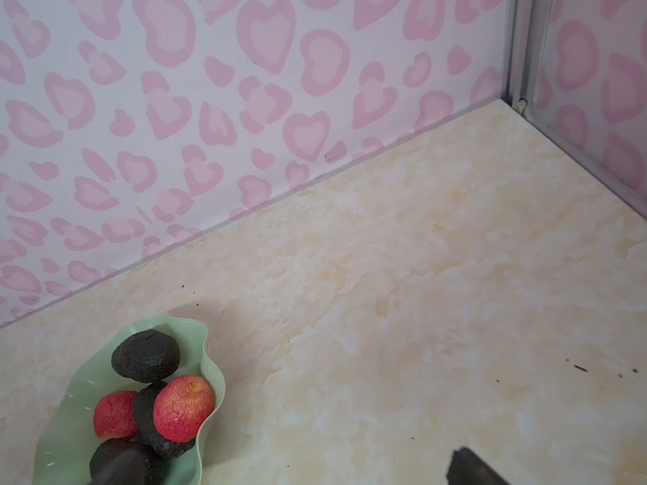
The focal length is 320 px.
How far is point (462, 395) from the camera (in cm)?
26.9
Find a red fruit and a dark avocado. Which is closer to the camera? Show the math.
Red fruit: at (183, 406), depth: about 29.2 cm
Dark avocado: at (145, 357), depth: about 32.7 cm
Depths: 29.2 < 32.7
Closer to the camera: red fruit
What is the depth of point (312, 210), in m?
0.472
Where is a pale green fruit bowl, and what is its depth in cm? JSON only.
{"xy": [69, 442], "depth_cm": 35.3}
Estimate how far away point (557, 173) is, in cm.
34.4
